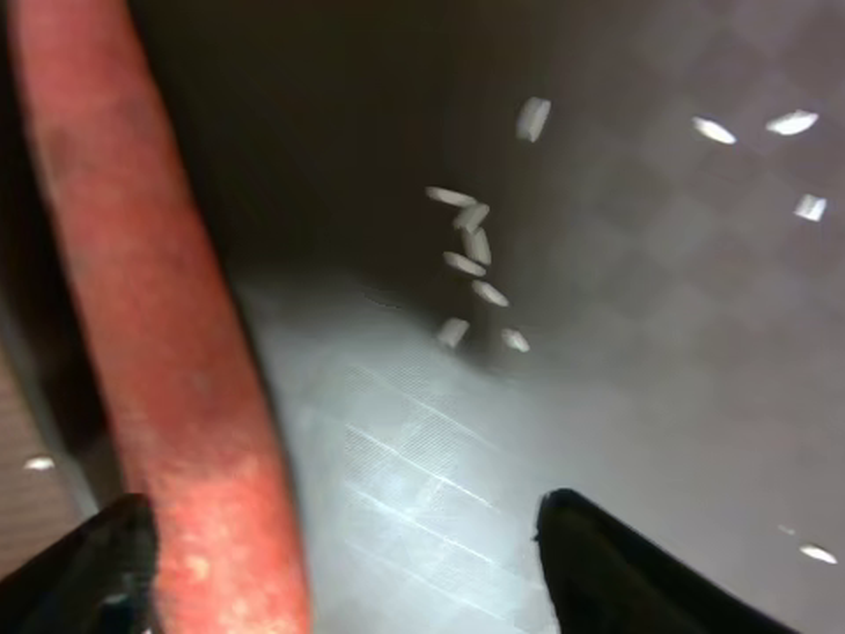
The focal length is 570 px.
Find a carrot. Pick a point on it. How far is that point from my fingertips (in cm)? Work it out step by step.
Where the fingertips would meet: at (343, 520), depth: about 9.5 cm
Carrot: at (178, 381), depth: about 9.1 cm
Ahead = object depth - fingertip depth = 9.1 - 9.5 = -0.4 cm
Right of the fingertips: about -2.6 cm
Down from the fingertips: about -2.4 cm
Total distance = sqrt(ahead^2 + right^2 + down^2) = sqrt((-0.4)^2 + (-2.6)^2 + (-2.4)^2) = 3.6 cm
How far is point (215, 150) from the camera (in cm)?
9.9
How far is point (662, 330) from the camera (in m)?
0.11
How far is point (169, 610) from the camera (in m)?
0.10
